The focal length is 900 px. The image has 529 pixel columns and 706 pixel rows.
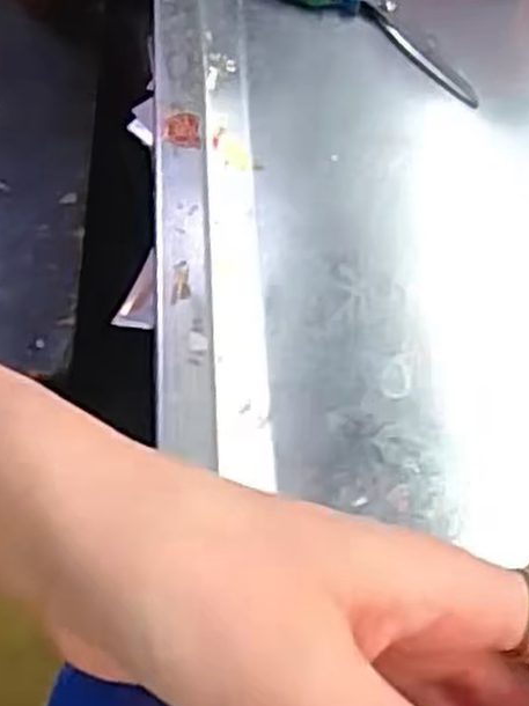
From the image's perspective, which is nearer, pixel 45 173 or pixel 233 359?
pixel 233 359

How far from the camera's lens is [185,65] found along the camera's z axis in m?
0.431

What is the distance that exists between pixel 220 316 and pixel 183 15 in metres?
0.169

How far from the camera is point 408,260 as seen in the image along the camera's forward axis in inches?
15.44

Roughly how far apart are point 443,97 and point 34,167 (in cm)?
54.5

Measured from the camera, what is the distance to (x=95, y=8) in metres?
0.985

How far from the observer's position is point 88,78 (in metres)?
0.928

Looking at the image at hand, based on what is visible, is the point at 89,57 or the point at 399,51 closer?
the point at 399,51

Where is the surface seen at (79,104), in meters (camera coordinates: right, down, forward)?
(-0.189, -0.255, 0.907)

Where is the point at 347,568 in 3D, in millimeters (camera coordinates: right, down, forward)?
(18, 46, 201)

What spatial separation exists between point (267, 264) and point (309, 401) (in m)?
0.065

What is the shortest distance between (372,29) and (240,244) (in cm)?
14.4

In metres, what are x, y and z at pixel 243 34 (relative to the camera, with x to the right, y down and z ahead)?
(-0.011, -0.164, 0.446)

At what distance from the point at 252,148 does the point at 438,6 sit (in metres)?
0.146

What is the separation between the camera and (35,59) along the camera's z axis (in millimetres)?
938

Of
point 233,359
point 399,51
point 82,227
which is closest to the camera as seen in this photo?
point 233,359

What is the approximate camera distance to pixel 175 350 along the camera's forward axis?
0.371m

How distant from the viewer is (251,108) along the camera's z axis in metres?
0.428

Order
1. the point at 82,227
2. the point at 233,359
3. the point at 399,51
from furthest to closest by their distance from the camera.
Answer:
the point at 82,227 > the point at 399,51 > the point at 233,359

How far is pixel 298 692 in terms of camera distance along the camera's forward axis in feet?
0.592

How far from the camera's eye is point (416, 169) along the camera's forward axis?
1.348 feet

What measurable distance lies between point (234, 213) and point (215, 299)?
0.045 m
